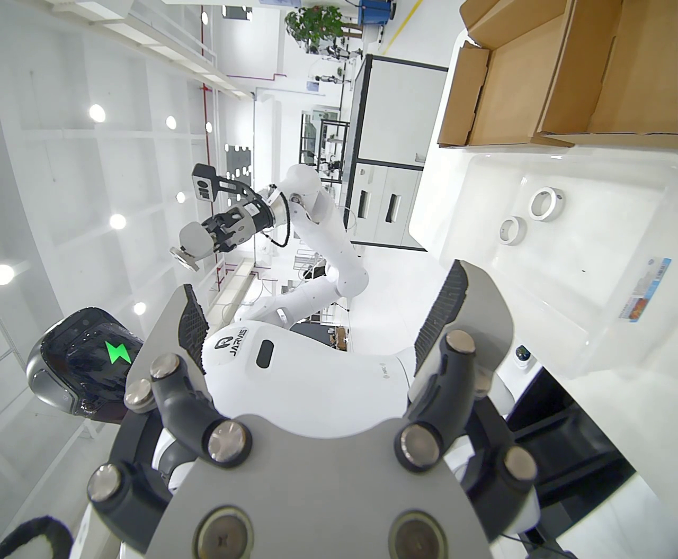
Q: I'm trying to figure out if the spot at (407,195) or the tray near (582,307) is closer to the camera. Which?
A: the tray near (582,307)
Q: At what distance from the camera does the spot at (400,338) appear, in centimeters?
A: about 288.6 centimeters
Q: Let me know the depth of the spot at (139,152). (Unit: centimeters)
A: about 415.2 centimeters
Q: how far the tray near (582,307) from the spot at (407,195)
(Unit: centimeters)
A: about 88.4 centimeters
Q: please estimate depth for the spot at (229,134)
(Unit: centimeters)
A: about 615.2 centimeters
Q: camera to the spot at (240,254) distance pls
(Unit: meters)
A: about 6.812 meters
